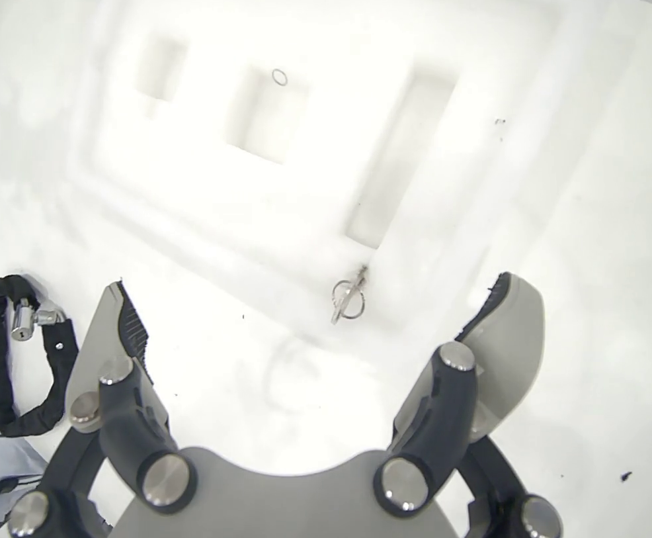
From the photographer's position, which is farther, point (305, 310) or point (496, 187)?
point (305, 310)

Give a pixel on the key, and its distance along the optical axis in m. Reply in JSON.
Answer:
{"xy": [348, 302], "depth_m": 0.182}

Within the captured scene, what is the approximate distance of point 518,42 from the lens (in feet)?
0.473

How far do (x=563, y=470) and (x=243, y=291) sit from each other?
0.244 meters

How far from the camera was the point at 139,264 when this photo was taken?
27.7cm

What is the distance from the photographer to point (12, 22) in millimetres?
283

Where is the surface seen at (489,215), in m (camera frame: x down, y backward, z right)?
(-0.027, -0.157, 0.079)

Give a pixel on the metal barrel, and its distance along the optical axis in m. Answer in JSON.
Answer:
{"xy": [22, 318], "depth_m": 0.288}

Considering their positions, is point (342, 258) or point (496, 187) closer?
point (496, 187)

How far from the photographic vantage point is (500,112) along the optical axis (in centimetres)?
15.1

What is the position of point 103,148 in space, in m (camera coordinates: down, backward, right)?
(-0.094, -0.225, -0.174)

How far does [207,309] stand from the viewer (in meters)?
0.260

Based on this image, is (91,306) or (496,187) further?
(91,306)

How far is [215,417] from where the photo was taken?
0.893 feet

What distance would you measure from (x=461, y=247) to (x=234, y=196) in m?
0.139

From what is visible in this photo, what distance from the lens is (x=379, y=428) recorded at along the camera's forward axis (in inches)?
8.95

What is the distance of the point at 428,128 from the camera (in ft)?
0.534

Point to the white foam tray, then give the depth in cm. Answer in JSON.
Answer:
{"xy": [498, 14], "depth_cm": 14.5}

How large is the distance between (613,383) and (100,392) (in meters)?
0.248

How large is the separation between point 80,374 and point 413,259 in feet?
0.495
